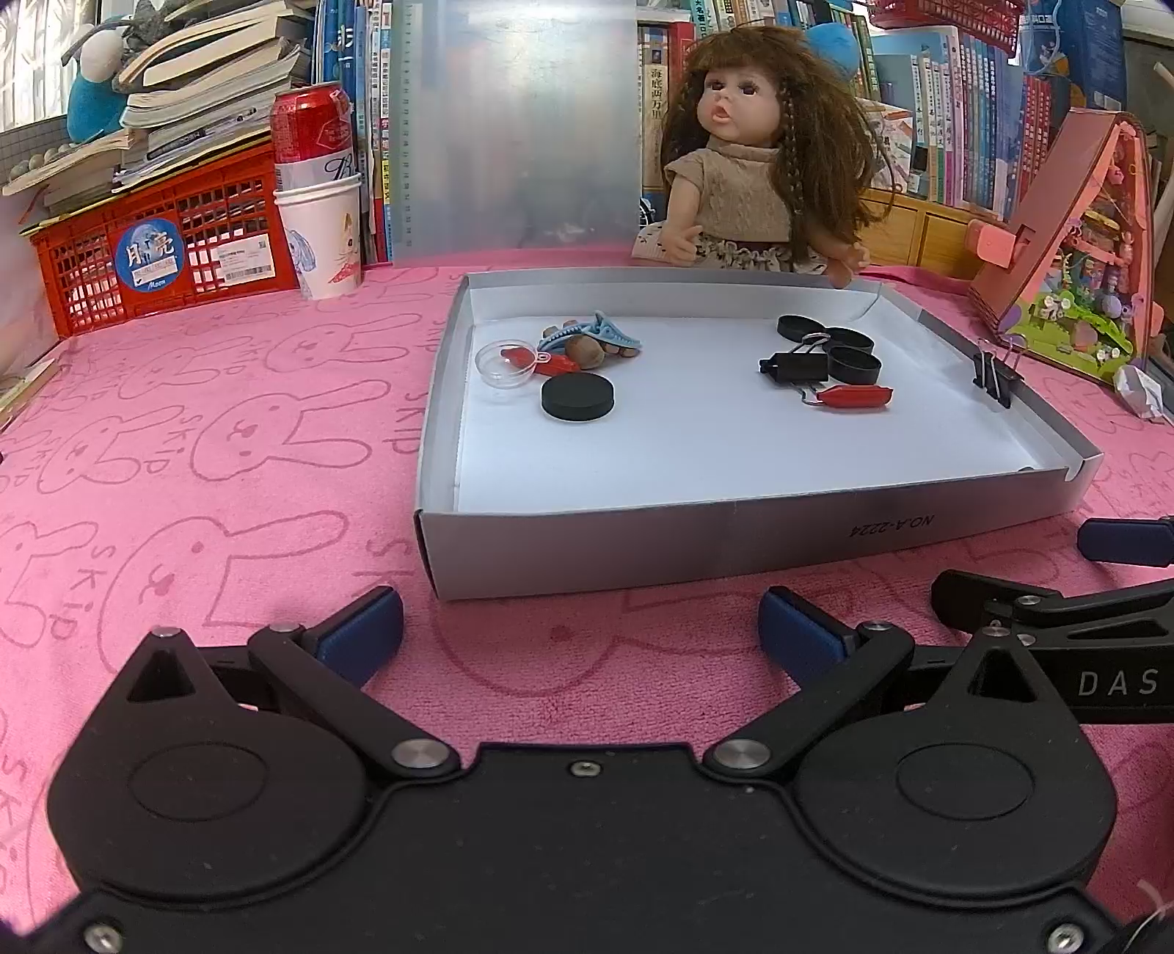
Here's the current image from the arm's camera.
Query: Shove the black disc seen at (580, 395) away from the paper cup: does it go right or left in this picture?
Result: Right.
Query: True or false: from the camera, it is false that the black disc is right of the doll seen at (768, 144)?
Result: True.
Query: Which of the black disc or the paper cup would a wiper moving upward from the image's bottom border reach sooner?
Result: The black disc.
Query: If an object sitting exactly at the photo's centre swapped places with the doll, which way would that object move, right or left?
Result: Right.
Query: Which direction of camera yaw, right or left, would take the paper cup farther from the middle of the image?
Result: Right.
